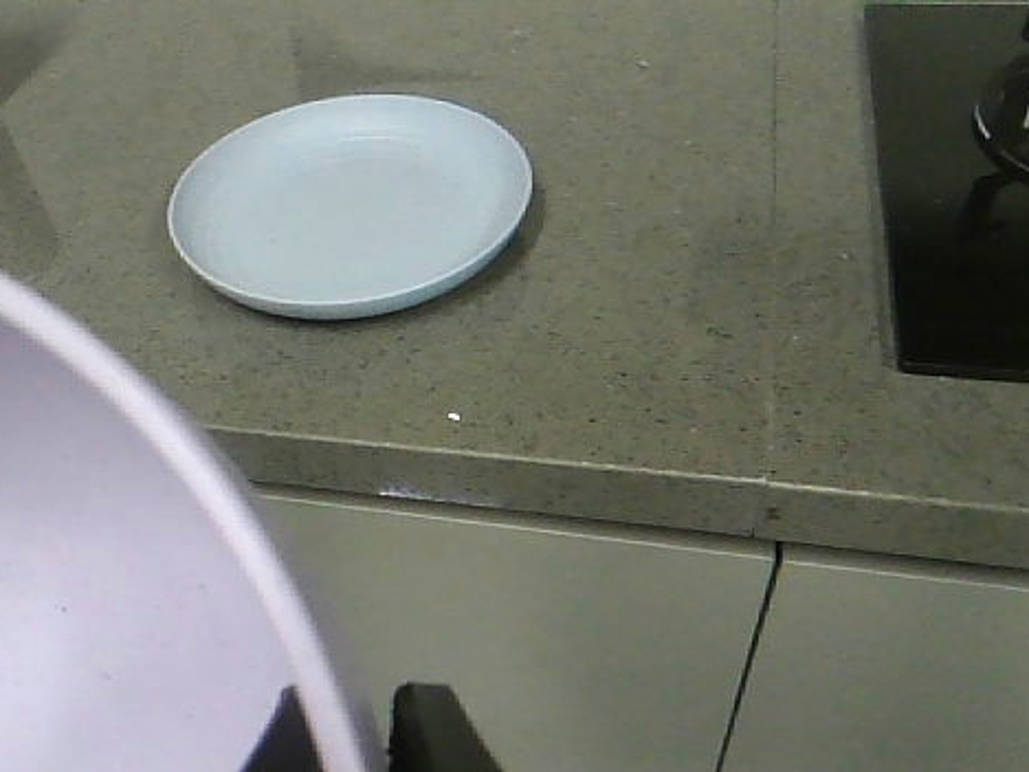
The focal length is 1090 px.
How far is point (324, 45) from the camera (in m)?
0.869
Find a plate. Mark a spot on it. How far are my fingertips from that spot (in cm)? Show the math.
Where the fingertips would meet: pixel (372, 761), depth ≈ 12.0 cm
Plate: pixel (350, 207), depth ≈ 69.3 cm
Forward = object depth - fingertip depth = 69.3 - 12.0 = 57.3 cm
Right of the fingertips ≈ -1.3 cm
Down from the fingertips ≈ -20.9 cm
Straight-line distance = √(forward² + right² + down²) = √(57.3² + (-1.3)² + (-20.9)²) = 61.0 cm
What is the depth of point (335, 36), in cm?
87.7
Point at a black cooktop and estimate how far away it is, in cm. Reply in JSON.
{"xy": [979, 236], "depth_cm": 61.5}
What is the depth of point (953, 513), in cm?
50.4
